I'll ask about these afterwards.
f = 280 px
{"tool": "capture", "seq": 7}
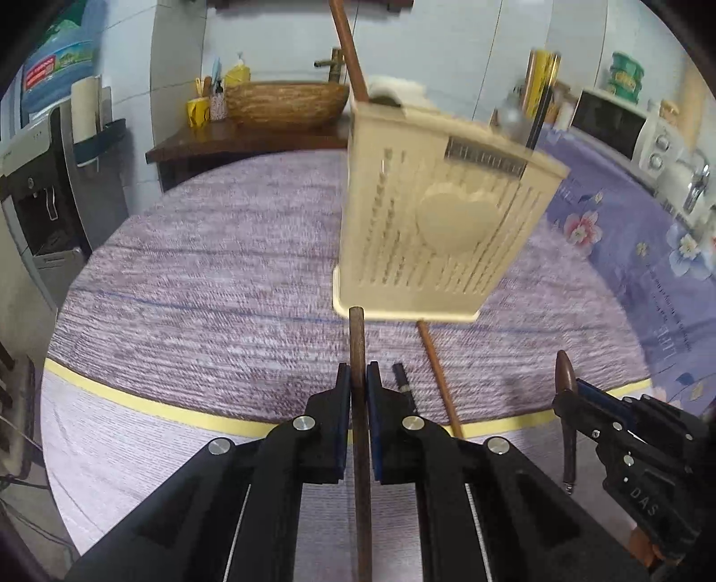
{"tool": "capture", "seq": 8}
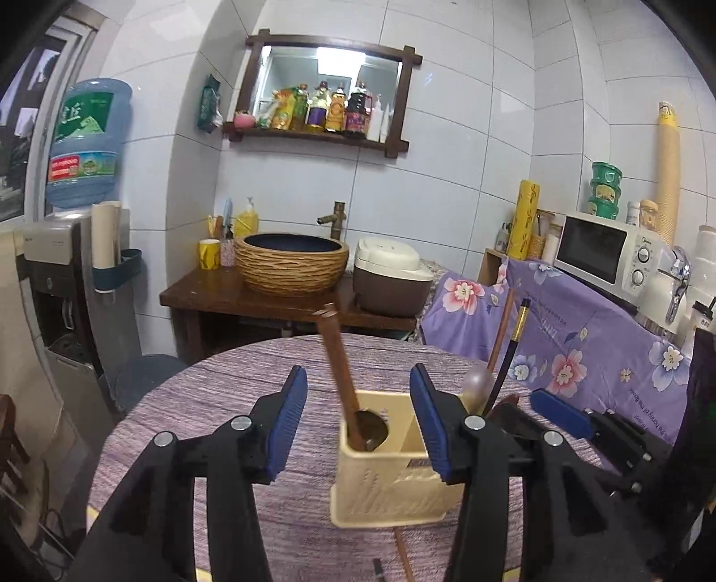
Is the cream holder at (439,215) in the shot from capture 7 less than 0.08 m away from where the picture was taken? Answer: no
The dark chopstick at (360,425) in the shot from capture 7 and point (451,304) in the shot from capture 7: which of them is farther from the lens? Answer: point (451,304) in the shot from capture 7
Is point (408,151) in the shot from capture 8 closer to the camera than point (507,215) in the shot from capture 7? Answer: no
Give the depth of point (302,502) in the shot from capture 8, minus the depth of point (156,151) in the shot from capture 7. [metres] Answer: -0.278 m
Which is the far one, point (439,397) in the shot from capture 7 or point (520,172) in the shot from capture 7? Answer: point (439,397) in the shot from capture 7
